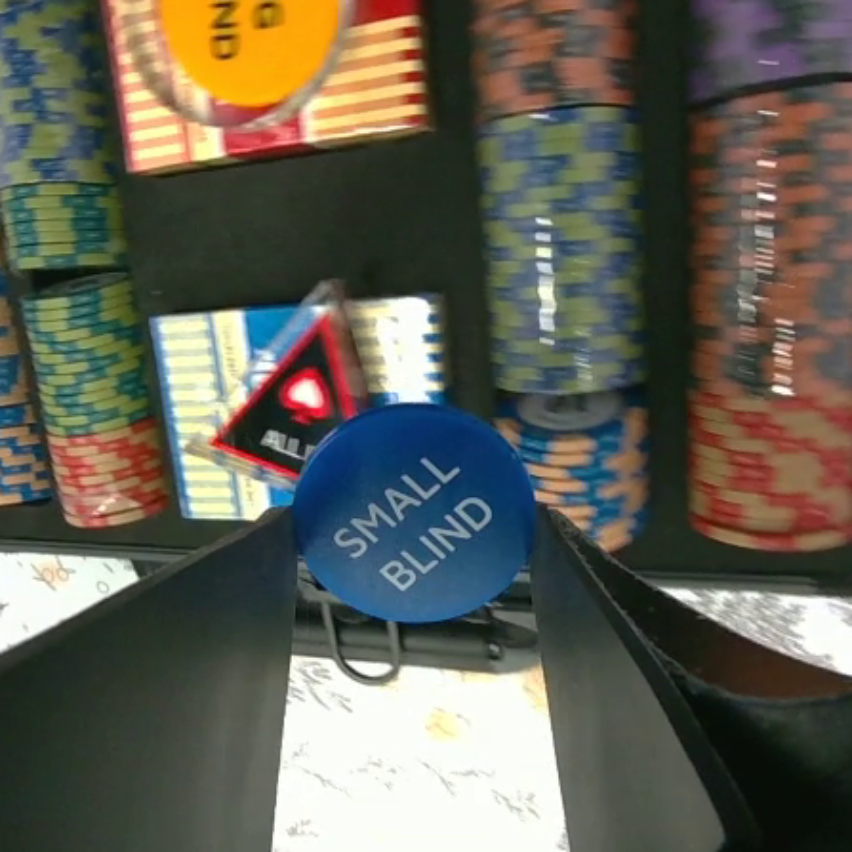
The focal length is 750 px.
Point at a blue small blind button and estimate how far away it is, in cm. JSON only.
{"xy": [414, 500], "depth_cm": 14.3}
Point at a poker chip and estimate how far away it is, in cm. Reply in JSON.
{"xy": [553, 46], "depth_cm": 16.7}
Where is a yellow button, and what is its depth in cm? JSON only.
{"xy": [252, 42], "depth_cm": 18.2}
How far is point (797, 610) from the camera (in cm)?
24.8
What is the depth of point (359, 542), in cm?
14.7
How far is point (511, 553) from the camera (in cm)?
14.7
